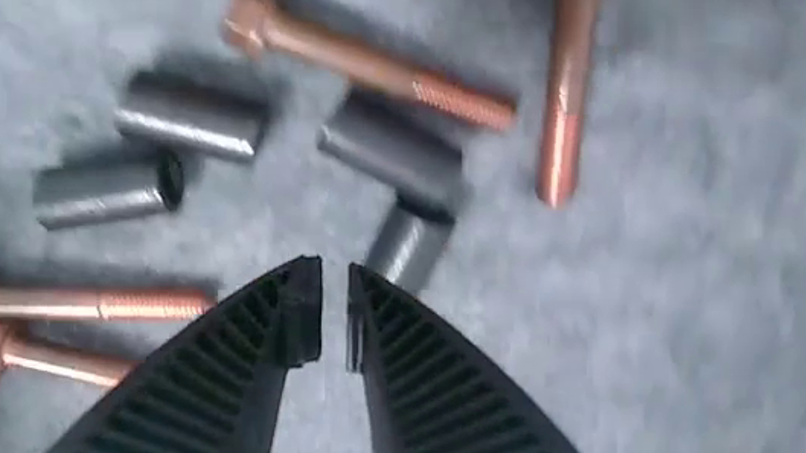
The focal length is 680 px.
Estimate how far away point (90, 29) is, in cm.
17.5
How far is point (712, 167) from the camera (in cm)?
18.2
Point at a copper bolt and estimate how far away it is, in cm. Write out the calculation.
Location: (258, 26)
Endpoints: (229, 11), (485, 126)
Size in pixels = sqrt((485 - 229)^2 + (126 - 11)^2) = 281 px
Actual size ≈ 6.8 cm
Depth = focal length * actual size / size in pixels = 680 * 6.8 / 281 = 16.5 cm
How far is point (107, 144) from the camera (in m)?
0.18
